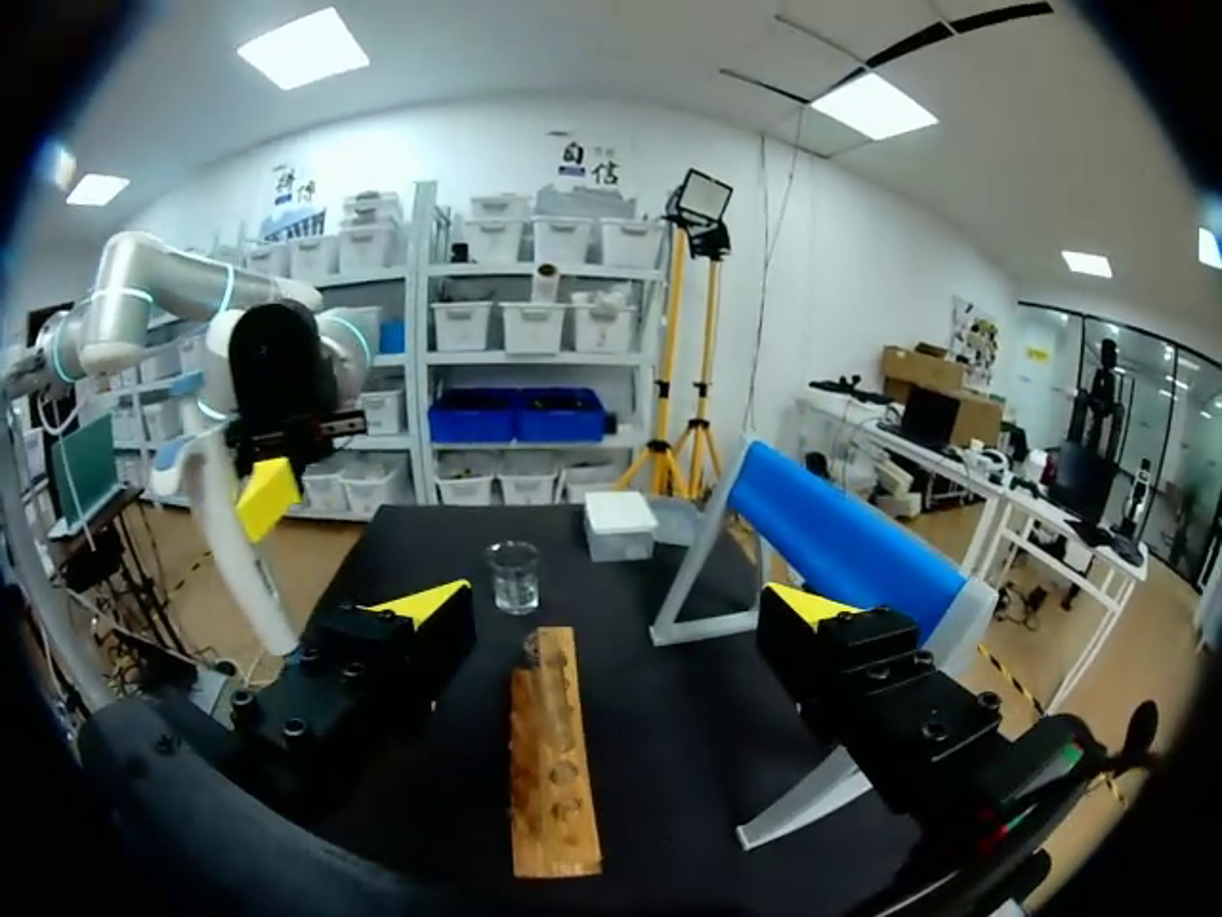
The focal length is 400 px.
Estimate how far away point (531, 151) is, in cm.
189.5
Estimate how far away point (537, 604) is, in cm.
51.9
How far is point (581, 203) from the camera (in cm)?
205.5
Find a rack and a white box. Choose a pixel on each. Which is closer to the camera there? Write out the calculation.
Rack: pixel (556, 767), depth ≈ 22.0 cm
White box: pixel (621, 526), depth ≈ 62.3 cm
Compare the depths: 22.0 < 62.3
Closer to the camera: rack
